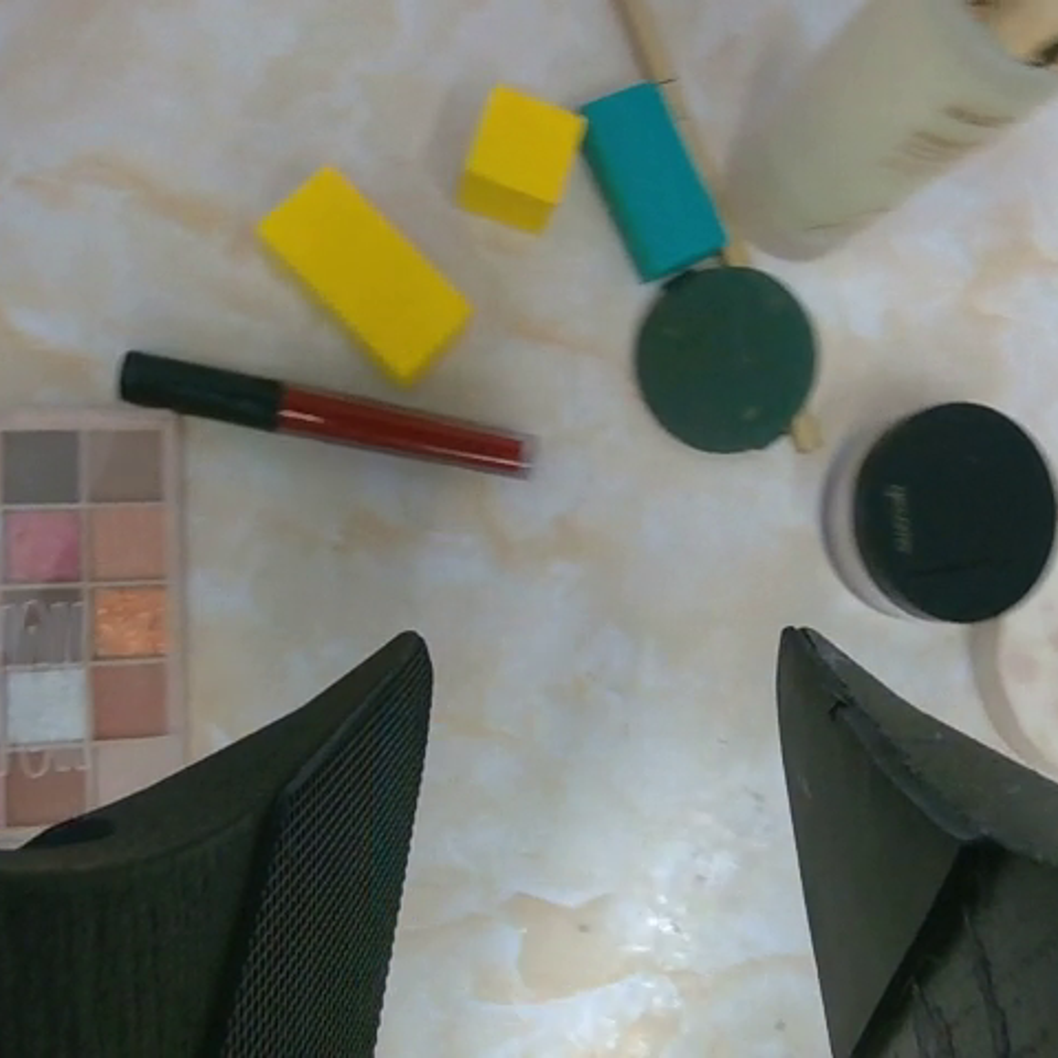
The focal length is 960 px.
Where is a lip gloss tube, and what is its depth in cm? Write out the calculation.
Pixel: (170, 384)
Endpoints: (119, 374), (532, 458)
Apparent size = sqrt((532 - 119)**2 + (458 - 374)**2) = 421 px
Physical size ~ 10.3 cm
Distance = focal length * physical size / apparent size = 960 * 10.3 / 421 = 23.5 cm
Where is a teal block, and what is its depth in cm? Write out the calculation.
Pixel: (644, 170)
Endpoints: (608, 96), (689, 265)
Apparent size = sqrt((689 - 608)**2 + (265 - 96)**2) = 187 px
Physical size ~ 5.1 cm
Distance = focal length * physical size / apparent size = 960 * 5.1 / 187 = 26.2 cm
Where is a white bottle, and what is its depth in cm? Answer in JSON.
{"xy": [929, 76], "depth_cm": 18.9}
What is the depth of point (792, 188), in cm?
24.8
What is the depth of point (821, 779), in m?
0.115
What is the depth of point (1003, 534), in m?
0.266
